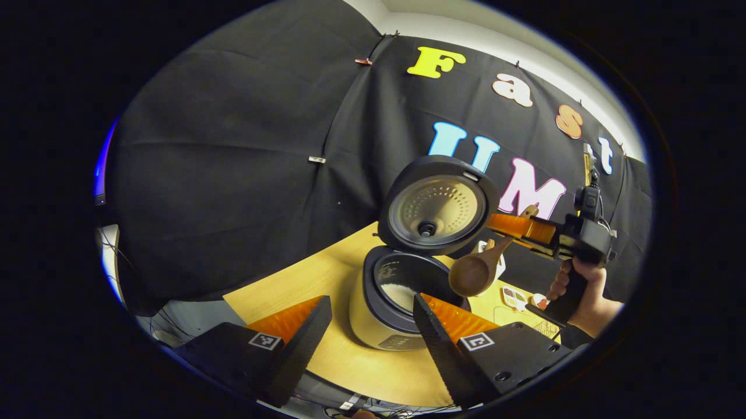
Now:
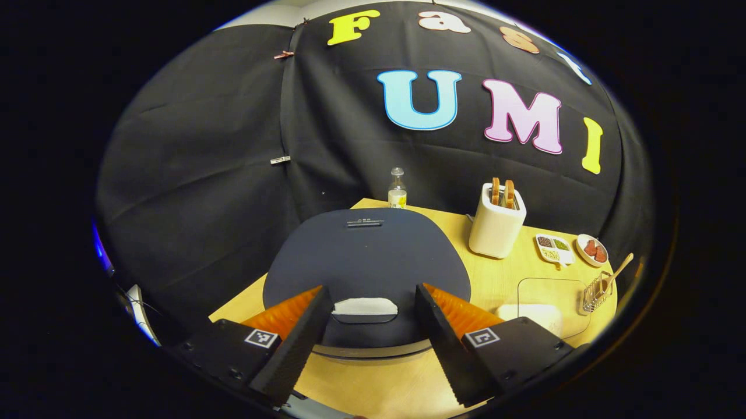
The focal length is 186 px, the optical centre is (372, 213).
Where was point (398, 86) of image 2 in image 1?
[447, 139]
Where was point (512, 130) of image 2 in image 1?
[515, 205]
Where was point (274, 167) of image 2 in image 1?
[309, 164]
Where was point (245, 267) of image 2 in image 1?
[244, 247]
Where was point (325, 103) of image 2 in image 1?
[380, 127]
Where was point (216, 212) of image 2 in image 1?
[241, 185]
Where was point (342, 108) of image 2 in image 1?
[392, 138]
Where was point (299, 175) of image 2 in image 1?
[325, 179]
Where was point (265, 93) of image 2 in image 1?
[333, 93]
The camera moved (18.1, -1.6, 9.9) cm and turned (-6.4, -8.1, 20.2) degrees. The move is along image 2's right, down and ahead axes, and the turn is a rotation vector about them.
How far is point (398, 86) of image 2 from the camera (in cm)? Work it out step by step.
Same point in image 1: (447, 139)
Lens distortion: too large to triangulate
Depth by eye ~ 57.1 cm
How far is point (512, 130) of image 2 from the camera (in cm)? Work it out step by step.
Same point in image 1: (515, 205)
Lens distortion: too large to triangulate
Depth by eye ~ 48.4 cm
